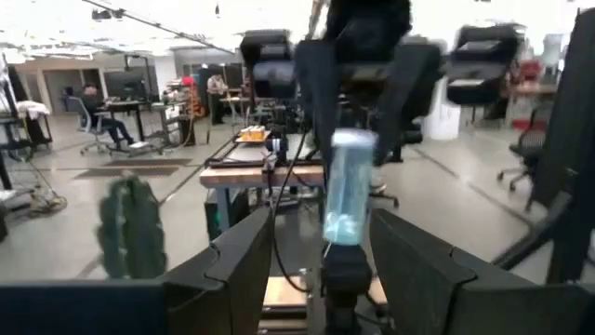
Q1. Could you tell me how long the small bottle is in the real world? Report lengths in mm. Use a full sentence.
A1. The maximum extent of the small bottle is roughly 55 millimeters.

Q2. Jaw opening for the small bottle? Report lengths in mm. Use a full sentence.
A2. A grasp on the small bottle requires a jaw opening of about 19 millimeters.

